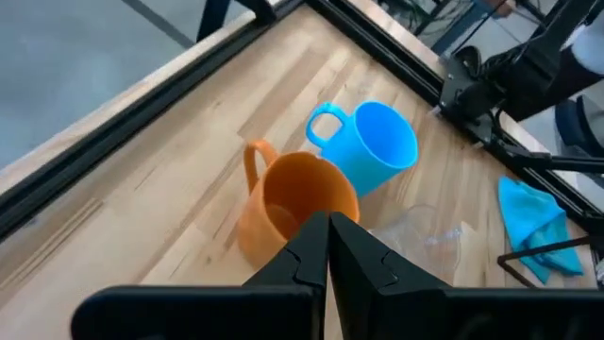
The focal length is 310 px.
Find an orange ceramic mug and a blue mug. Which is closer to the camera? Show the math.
Orange ceramic mug: at (303, 187), depth ≈ 30.4 cm
Blue mug: at (384, 144), depth ≈ 37.9 cm
Compare the depths: 30.4 < 37.9
Answer: orange ceramic mug
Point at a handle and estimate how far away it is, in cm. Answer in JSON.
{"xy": [259, 145], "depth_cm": 26.8}
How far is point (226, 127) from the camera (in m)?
0.359
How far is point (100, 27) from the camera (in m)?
1.275
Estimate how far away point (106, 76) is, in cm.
118.3
